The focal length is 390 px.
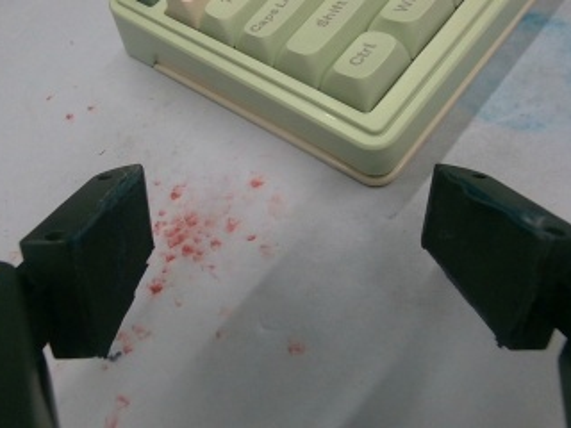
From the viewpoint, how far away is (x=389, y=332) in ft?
0.35

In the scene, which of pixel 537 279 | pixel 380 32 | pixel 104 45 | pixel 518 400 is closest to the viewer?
pixel 537 279

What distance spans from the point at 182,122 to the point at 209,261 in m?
0.07

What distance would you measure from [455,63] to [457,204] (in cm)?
5.2

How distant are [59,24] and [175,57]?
121mm

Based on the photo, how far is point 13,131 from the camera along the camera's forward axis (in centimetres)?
18.9

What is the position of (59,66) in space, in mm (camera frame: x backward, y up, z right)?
(-202, 79, -122)

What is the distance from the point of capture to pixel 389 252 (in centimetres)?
11.6

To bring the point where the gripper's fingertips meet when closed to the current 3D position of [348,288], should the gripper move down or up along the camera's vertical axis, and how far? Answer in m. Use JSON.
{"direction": "down", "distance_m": 0.026}

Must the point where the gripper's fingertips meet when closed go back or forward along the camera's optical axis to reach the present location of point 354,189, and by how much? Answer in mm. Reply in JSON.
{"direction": "forward", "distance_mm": 20}

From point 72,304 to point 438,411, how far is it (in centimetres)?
8.8

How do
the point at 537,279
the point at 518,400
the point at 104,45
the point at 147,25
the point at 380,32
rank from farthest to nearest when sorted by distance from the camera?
the point at 104,45
the point at 147,25
the point at 380,32
the point at 518,400
the point at 537,279

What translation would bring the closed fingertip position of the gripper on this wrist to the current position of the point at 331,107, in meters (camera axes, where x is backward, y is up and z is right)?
(-0.008, 0.027, 0.014)

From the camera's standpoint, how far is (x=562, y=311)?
0.240ft

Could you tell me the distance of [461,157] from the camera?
12.3 centimetres

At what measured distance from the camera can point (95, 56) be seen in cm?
19.8

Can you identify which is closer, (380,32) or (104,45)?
(380,32)

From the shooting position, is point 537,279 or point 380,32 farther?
point 380,32

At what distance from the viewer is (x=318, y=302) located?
0.378 feet

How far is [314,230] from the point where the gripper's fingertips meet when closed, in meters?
0.02

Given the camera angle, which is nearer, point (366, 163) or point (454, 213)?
point (454, 213)

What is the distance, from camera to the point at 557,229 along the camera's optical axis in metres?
0.07

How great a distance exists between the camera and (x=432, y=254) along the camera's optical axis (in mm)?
109

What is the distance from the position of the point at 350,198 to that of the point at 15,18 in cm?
25.3

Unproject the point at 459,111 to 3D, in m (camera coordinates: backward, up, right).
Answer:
(-0.130, 0.034, 0.057)

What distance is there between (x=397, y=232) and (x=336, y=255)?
0.02m

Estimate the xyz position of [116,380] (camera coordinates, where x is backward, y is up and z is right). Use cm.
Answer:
(-11.9, -5.3, -5.3)
